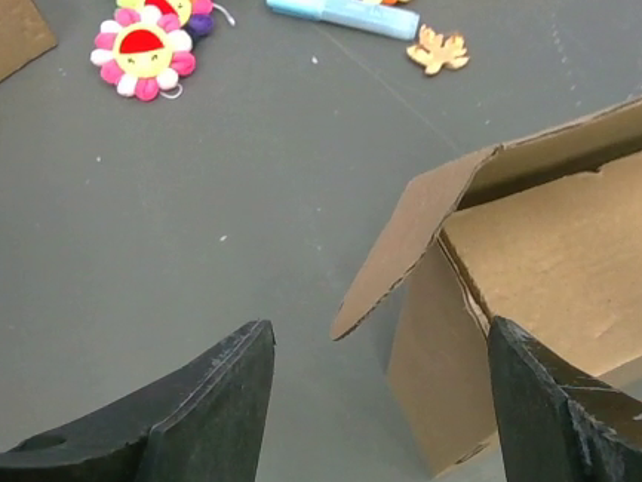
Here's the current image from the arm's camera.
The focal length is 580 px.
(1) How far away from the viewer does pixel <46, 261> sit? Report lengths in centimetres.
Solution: Estimated at 36.7 centimetres.
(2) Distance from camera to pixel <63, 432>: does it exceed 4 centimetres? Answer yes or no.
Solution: Yes.
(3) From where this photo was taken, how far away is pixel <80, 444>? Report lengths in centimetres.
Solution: Approximately 7.4 centimetres.
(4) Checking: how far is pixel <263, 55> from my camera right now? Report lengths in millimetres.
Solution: Close to 441 millimetres.
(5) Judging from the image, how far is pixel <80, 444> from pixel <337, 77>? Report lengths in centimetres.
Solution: 38.6 centimetres
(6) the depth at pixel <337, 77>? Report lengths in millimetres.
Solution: Pixel <337, 77> sits about 429 millimetres away.
